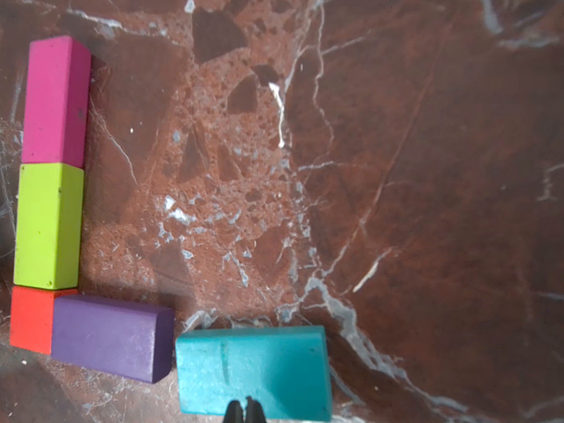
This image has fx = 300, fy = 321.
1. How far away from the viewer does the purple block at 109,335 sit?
About 0.135 m from the camera.
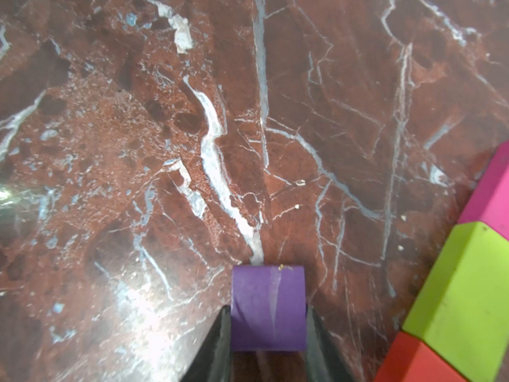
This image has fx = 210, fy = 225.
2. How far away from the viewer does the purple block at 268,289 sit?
About 0.088 m from the camera.
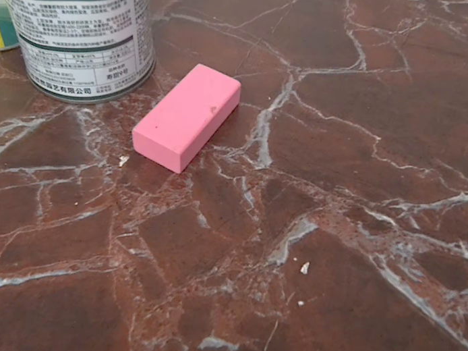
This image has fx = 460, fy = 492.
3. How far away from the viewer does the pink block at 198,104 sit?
About 0.240 m from the camera.
